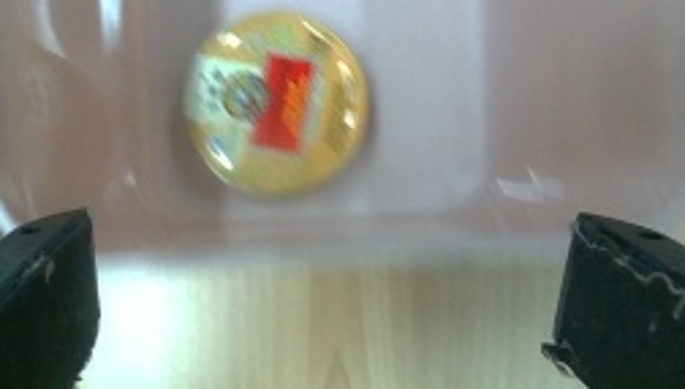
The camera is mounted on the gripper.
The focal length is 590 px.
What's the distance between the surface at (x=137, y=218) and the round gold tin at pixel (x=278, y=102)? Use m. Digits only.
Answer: 0.077
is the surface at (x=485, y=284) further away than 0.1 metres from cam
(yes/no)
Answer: yes
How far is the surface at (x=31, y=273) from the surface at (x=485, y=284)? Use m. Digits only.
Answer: 0.212
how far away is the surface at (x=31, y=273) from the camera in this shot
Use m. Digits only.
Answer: 0.070
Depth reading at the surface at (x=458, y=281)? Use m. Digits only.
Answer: 0.255
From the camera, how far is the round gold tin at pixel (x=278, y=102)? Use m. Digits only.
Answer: 0.240
